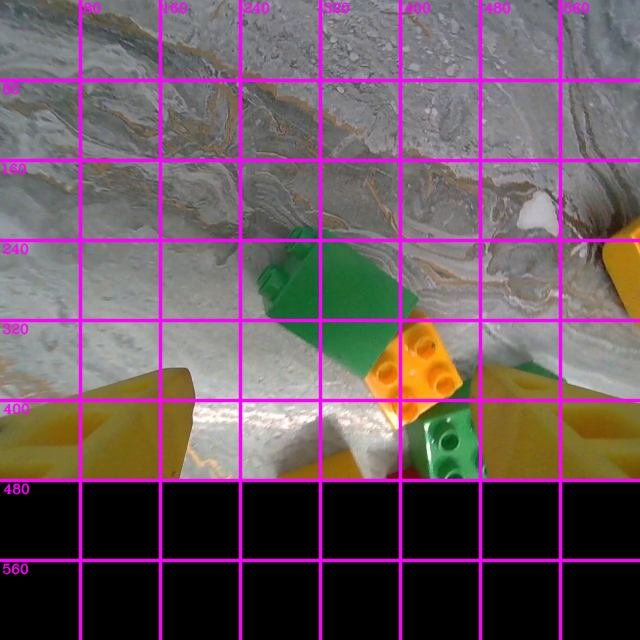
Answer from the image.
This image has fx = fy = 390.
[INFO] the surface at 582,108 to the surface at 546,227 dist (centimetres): 5.4
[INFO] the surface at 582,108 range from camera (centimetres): 16.9
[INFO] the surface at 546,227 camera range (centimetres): 17.0
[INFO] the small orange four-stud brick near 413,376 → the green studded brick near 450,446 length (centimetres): 3.2
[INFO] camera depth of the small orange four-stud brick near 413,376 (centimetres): 14.1
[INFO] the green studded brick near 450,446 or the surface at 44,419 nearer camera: surface at 44,419
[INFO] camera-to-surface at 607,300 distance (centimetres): 18.0
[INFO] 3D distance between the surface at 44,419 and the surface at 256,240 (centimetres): 8.7
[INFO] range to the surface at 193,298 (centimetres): 14.2
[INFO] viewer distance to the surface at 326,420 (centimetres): 15.7
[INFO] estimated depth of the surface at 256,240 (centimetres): 14.5
